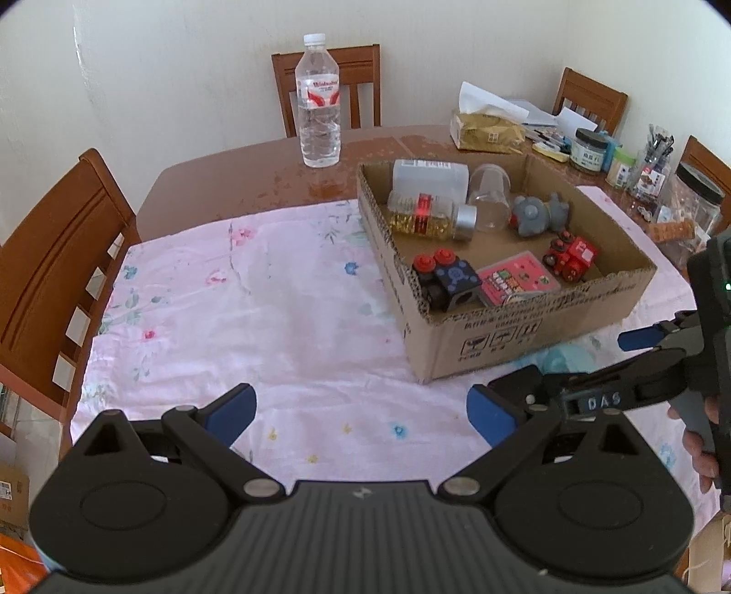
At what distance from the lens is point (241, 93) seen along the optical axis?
1006 mm

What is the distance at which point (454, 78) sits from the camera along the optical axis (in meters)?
1.14

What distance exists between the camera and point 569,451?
0.08 m

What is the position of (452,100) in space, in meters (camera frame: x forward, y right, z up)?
(1.213, 0.386, 0.873)

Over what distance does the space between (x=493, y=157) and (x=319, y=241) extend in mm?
250

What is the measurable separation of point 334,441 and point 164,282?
0.27 metres

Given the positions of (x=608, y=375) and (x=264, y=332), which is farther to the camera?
(x=264, y=332)

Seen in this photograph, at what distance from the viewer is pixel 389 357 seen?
0.27 metres

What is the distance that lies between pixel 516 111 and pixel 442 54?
2.901 ft

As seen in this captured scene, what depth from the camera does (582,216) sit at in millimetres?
326

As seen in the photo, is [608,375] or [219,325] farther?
[219,325]

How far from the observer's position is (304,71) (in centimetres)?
40.0

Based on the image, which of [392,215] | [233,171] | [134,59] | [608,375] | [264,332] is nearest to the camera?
[608,375]

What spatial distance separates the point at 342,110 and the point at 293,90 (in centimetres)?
20.6

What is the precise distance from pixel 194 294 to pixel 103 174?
1.083 feet

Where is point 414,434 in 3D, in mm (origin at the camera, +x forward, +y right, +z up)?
(230, 38, -92)

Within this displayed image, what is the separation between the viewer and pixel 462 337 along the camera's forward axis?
0.22 metres

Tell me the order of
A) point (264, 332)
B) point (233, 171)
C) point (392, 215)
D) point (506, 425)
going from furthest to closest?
point (233, 171), point (392, 215), point (264, 332), point (506, 425)

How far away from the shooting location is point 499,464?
6.6cm

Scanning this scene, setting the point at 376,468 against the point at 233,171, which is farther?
the point at 233,171

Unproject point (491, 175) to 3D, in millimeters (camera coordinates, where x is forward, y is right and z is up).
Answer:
(363, 154, 156)

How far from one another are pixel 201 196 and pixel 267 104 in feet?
2.71

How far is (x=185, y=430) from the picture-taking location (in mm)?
78
